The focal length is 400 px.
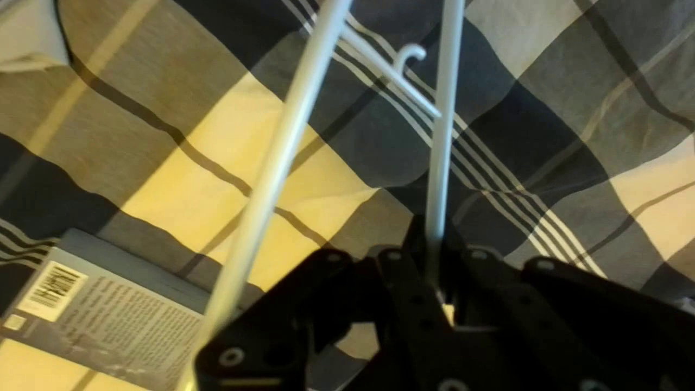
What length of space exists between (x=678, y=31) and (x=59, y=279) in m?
0.552

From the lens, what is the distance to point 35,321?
334 mm

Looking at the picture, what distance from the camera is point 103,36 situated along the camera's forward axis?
277mm

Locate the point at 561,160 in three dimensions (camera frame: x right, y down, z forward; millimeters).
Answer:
(194, -34, 366)

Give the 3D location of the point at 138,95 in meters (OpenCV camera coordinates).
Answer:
(-0.157, -0.076, 0.296)

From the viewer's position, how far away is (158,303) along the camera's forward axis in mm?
352

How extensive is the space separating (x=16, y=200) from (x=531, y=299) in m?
0.373

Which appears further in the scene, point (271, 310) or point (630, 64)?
point (630, 64)

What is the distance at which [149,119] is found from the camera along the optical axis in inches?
12.00

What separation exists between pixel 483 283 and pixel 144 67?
28.5 centimetres

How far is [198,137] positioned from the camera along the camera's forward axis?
0.317m

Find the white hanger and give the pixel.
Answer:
(276, 163)

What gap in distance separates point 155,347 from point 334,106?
0.904 ft

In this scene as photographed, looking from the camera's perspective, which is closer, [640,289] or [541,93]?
[541,93]

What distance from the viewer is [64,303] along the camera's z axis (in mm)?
333

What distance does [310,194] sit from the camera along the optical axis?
1.141 feet

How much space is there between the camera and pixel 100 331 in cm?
35.1

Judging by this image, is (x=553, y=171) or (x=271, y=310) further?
(x=553, y=171)
